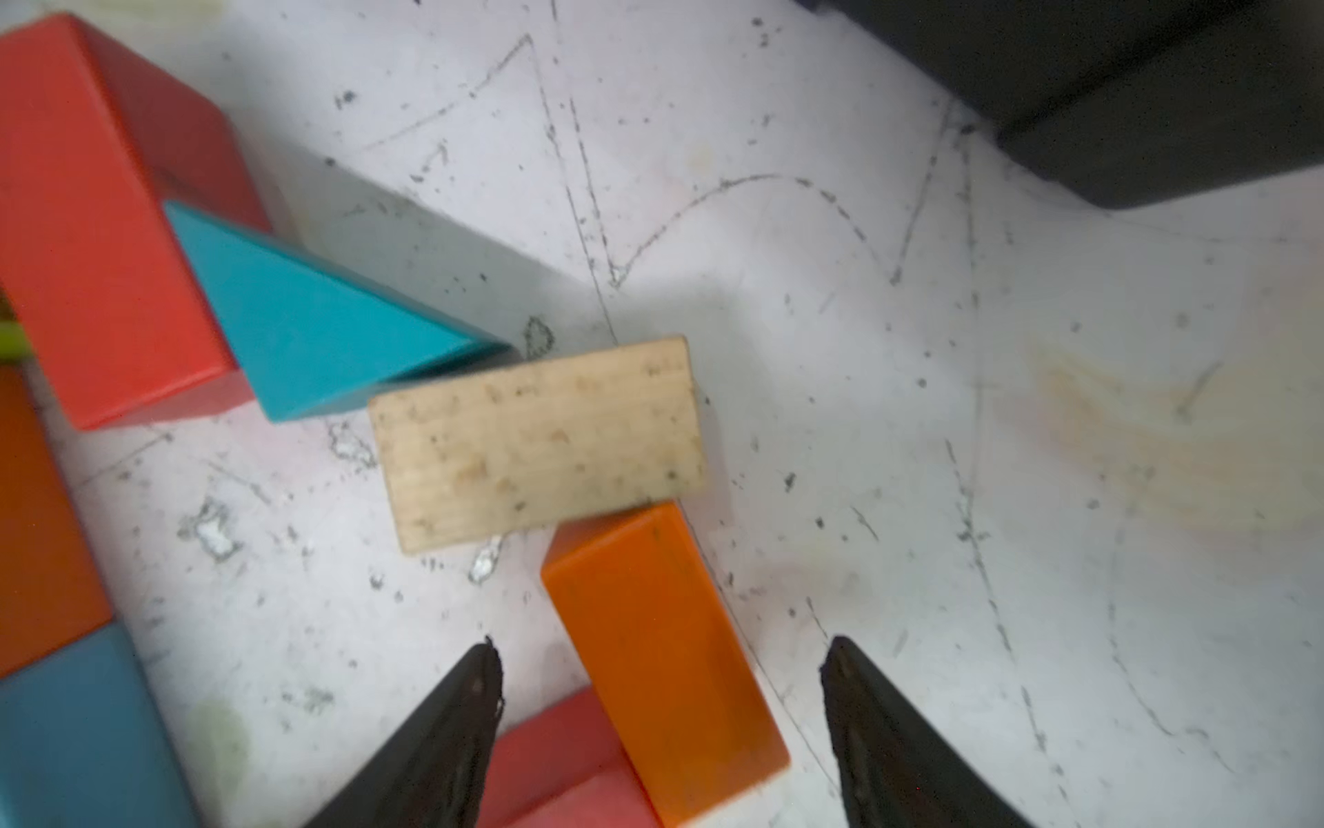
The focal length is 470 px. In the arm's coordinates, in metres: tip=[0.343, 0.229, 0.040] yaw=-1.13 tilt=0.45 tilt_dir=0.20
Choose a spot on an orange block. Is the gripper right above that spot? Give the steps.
Orange block: at (629, 574)
Going straight down, the gripper lands at: (658, 672)
Gap right in the picture ≈ -0.007 m
Gap up in the picture ≈ 0.021 m
Picture right, in the arm's axes = (cos(yaw), sin(yaw)) = (cos(-1.13), sin(-1.13)) = (0.427, -0.904)
Picture up, in the arm's axes = (-sin(yaw), cos(yaw)) = (0.904, 0.427)
Move = gap right × picture right + gap up × picture up = -0.007 × (0.427, -0.904) + 0.021 × (0.904, 0.427) = (0.016, 0.015) m
Goal = tip + move = (0.343, 0.229) + (0.016, 0.015) = (0.359, 0.244) m
Distance to move = √(0.016² + 0.015²) = 0.022 m
Lined up (within 0.02 m)? 0.022 ≥ 0.02, so no
